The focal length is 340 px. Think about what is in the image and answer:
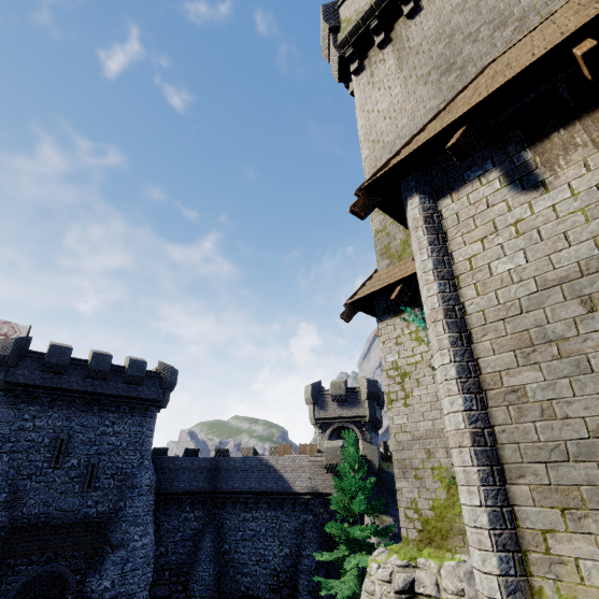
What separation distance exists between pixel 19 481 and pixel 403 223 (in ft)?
84.3

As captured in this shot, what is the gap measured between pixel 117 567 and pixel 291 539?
11478 mm

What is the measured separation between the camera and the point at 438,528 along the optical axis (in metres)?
6.62

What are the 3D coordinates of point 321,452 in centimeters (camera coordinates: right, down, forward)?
(190, 1375, 3048)

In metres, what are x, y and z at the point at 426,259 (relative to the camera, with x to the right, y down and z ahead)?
(1.76, -0.55, 4.87)

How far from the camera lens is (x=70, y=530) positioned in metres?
19.9

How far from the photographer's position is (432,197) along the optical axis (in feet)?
17.4

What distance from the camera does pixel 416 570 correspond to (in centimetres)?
626

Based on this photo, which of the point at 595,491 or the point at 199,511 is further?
the point at 199,511

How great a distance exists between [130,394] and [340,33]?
25018 mm

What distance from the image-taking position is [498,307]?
4.14m

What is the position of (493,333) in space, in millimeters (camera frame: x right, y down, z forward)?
(2264, 412, 4088)

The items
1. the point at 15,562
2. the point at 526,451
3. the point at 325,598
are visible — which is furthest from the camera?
the point at 325,598

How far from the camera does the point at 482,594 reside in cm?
330

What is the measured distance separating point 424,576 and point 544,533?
4040 mm

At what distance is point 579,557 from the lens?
9.78 ft

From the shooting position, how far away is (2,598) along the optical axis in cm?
1742

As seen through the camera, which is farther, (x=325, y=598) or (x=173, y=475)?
(x=173, y=475)

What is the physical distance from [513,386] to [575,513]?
3.92ft

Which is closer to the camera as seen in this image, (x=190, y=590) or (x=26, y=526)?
(x=26, y=526)

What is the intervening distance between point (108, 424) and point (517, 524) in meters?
26.4

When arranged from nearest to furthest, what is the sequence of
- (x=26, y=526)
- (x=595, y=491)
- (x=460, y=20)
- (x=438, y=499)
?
(x=595, y=491) → (x=438, y=499) → (x=460, y=20) → (x=26, y=526)

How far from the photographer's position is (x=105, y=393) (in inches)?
935
